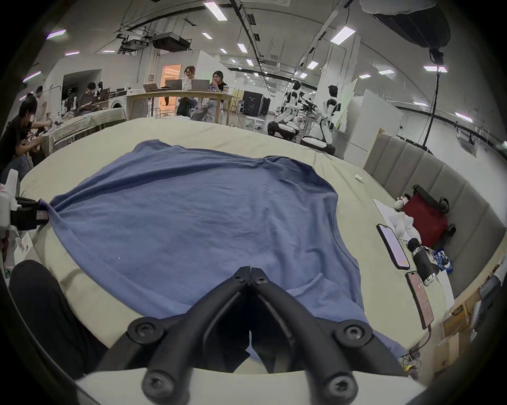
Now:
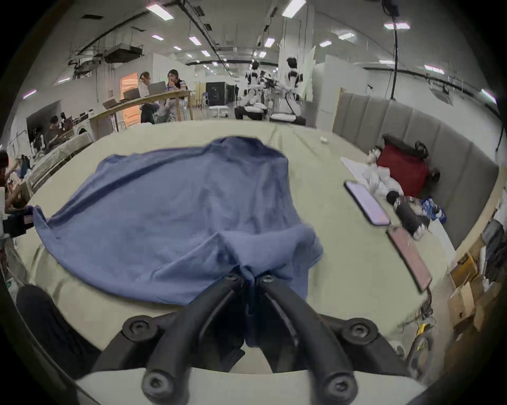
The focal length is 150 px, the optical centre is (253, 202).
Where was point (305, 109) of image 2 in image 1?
[336, 139]
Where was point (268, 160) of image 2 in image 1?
[320, 191]
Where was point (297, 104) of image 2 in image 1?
[330, 132]
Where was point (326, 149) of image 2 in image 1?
[362, 188]
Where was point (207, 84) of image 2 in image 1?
[245, 92]
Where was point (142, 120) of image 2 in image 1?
[179, 112]
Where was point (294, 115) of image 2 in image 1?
[325, 143]
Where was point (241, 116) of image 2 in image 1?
[273, 132]
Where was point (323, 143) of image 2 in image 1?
[358, 181]
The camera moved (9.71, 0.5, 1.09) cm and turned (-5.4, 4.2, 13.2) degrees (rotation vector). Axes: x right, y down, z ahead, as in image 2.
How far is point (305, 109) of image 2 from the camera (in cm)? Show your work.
Match in image 1: (336, 139)
Lens distortion: too large to triangulate
Depth by eye ≈ 301.9 cm
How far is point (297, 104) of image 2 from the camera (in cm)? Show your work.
Match in image 1: (330, 132)
Lens distortion: too large to triangulate
Depth by eye ≈ 243.2 cm
